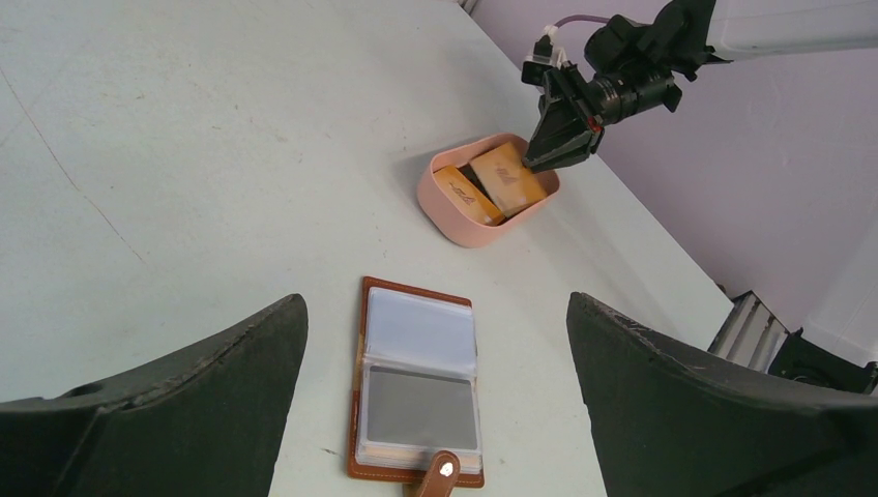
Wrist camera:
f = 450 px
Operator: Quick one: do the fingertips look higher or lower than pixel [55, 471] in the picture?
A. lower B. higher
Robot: B. higher
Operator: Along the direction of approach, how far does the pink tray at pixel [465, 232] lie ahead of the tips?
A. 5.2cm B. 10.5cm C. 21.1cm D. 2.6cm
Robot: C. 21.1cm
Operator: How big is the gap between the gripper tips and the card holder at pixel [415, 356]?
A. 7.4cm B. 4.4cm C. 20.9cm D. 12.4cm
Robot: C. 20.9cm
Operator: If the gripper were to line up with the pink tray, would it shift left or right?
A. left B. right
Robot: B. right
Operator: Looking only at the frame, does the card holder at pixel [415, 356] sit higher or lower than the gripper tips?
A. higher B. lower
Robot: B. lower
